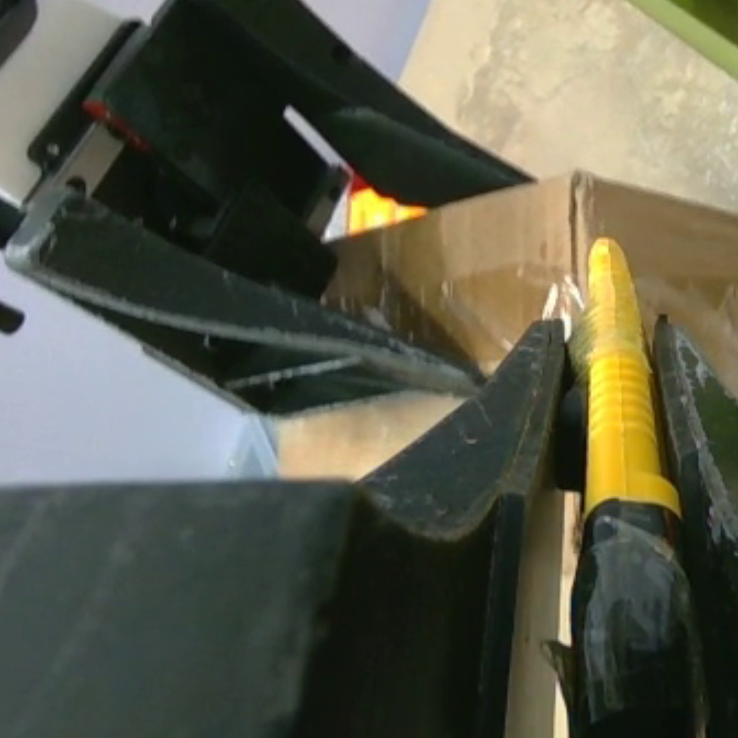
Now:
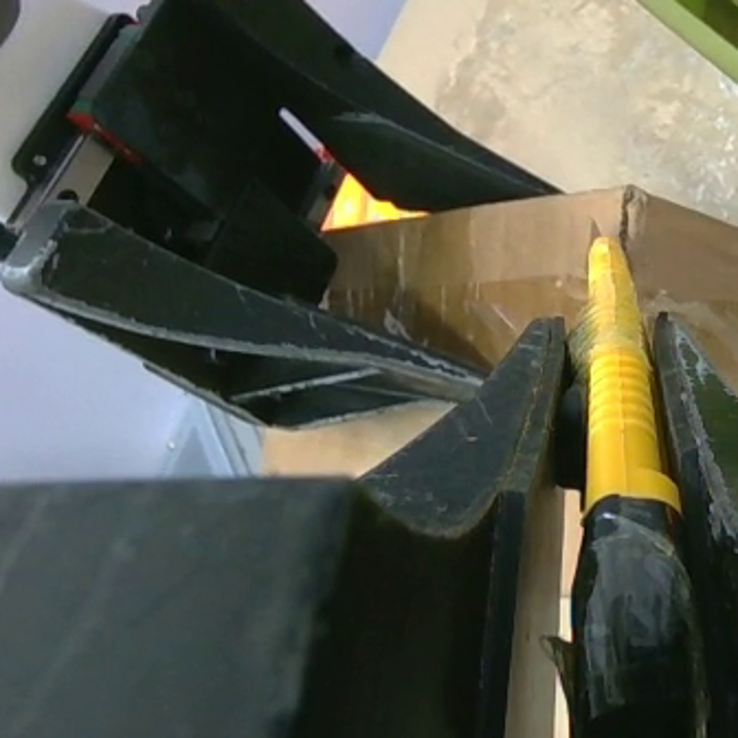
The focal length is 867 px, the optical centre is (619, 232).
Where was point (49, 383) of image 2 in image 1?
[113, 408]
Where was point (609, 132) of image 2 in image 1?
[619, 127]
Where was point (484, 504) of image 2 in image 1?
on the gripper
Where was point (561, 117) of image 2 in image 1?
[573, 116]
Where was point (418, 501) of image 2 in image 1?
on the gripper
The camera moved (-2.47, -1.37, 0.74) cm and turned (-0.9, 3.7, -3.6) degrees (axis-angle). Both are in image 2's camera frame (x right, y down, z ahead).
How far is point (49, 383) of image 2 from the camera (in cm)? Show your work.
In image 1: (113, 408)
Lens distortion: too large to triangulate
Depth ≈ 75.4 cm
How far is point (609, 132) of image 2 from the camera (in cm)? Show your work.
In image 1: (619, 127)
Lens distortion: small
With the camera's turn undone = (619, 127) rotated by (0.9, -3.7, 3.6) degrees = (570, 111)
Parallax in x = 570 − 609 = -39 px
Pixels from centre = 570 − 619 = -49 px
Depth = (focal length × move right − pixels from centre × move ahead) ÷ parallax = (867 × (-2.47) − (-49) × 0.74) ÷ (-39) = (-2141.49 − (-36.26)) ÷ (-39) = -2105.23 ÷ (-39) = 54.0 cm
